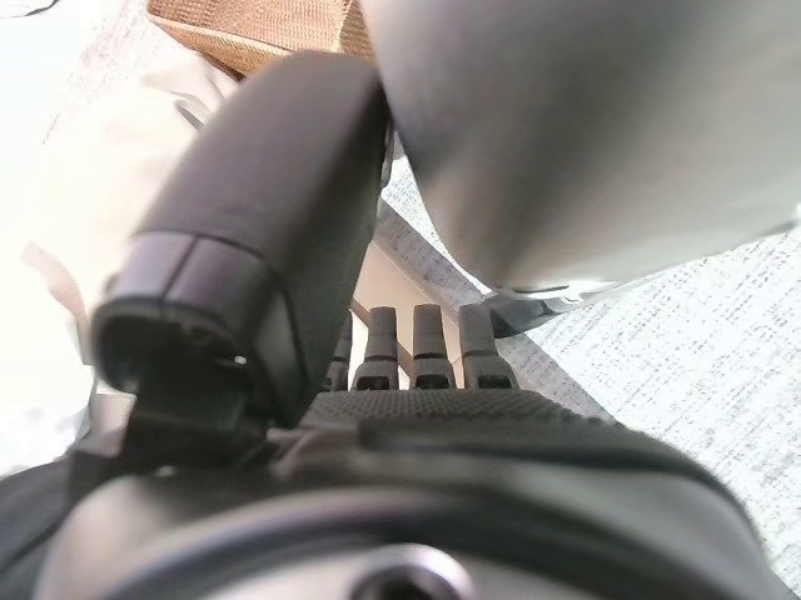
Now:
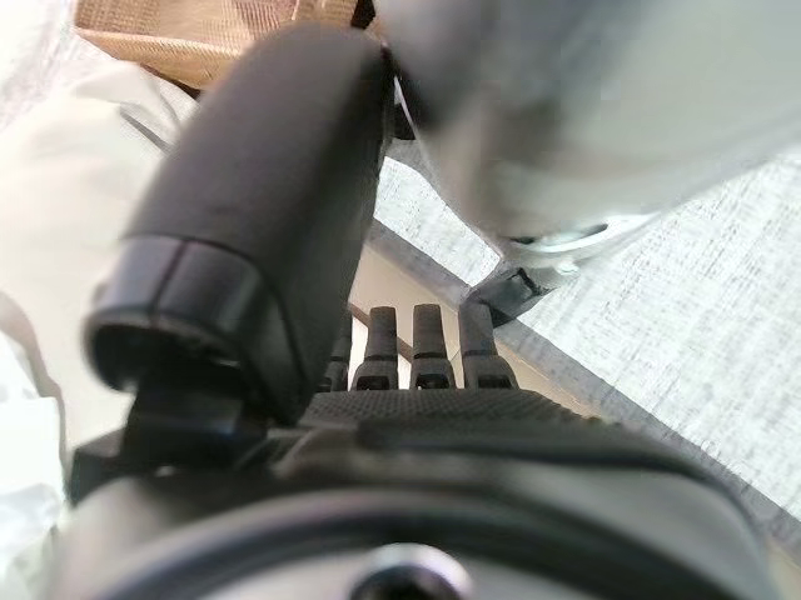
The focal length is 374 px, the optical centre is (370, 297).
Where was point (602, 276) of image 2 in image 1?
[620, 305]
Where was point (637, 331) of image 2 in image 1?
[646, 366]
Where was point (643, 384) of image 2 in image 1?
[644, 419]
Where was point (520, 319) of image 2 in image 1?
[528, 335]
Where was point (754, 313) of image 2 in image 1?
[772, 365]
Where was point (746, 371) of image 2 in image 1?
[753, 423]
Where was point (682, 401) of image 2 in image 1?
[681, 442]
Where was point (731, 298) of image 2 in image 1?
[750, 346]
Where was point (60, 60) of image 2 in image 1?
[135, 34]
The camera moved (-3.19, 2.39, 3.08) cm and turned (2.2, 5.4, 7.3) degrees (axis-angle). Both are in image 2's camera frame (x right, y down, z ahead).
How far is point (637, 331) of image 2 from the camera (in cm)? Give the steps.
Match in image 1: (646, 366)
Lens distortion: small
Corrected for the turn = (646, 366) rotated by (-2.2, -5.4, -7.3) degrees = (603, 345)
Disparity in x = 603 - 637 = -34 px
Pixels from centre = 603 - 370 = 233 px
Depth = (focal length · move right - pixels from centre · move ahead) / disparity = (374 · (-3.19) - 233 · 3.08) / (-34) = (-1193.06 - 717.64) / (-34) = -1910.7 / (-34) = 56.2 cm
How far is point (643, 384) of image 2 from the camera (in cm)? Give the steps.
Match in image 1: (644, 419)
Lens distortion: small
Corrected for the turn = (644, 419) rotated by (-2.2, -5.4, -7.3) degrees = (609, 395)
Disparity in x = 609 - 643 = -34 px
Pixels from centre = 609 - 370 = 239 px
Depth = (focal length · move right - pixels from centre · move ahead) / disparity = (374 · (-3.19) - 239 · 3.08) / (-34) = (-1193.06 - 736.12) / (-34) = -1929.18 / (-34) = 56.7 cm
